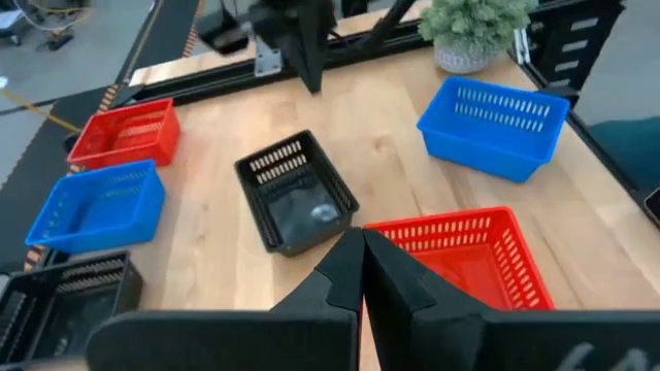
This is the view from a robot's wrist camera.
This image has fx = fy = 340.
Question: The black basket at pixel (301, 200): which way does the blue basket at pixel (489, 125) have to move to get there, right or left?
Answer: Left

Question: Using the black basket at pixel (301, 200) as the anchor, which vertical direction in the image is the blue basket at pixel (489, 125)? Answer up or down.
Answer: Up

